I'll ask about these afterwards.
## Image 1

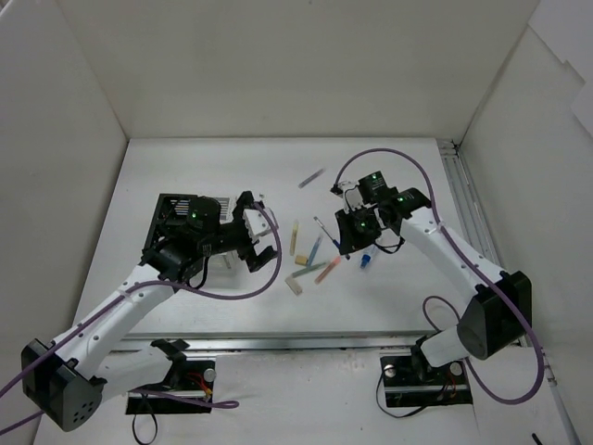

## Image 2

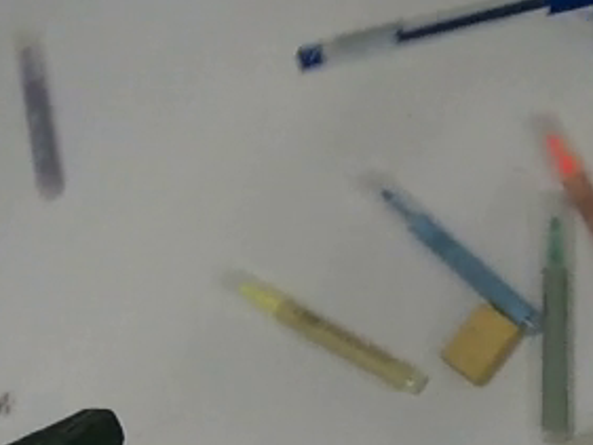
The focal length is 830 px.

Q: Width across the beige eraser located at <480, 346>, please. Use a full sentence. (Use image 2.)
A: To grasp the beige eraser located at <480, 346>, the gripper must open about 2.6 cm.
